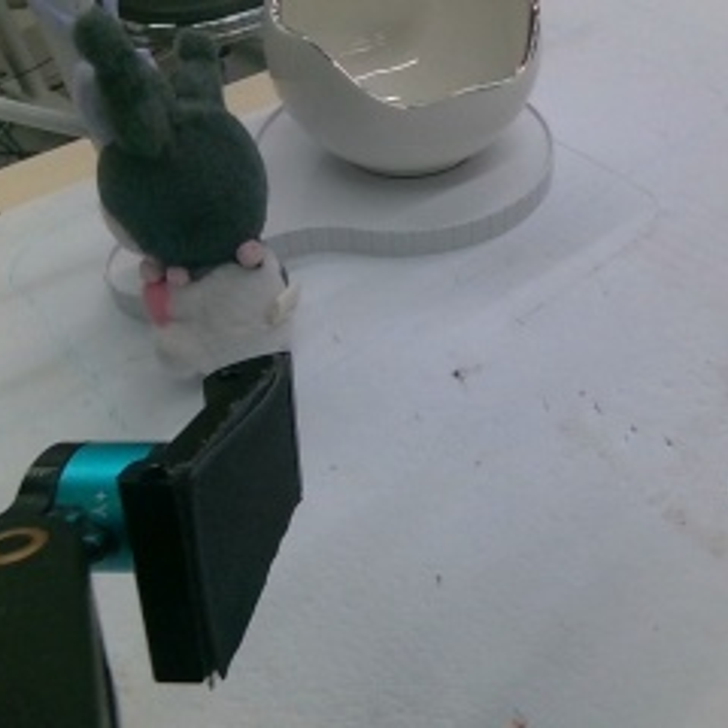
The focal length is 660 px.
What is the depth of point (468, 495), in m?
0.240
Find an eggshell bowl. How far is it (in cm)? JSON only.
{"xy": [404, 77], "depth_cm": 36.2}
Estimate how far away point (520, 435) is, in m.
0.257
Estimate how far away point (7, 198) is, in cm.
38.3
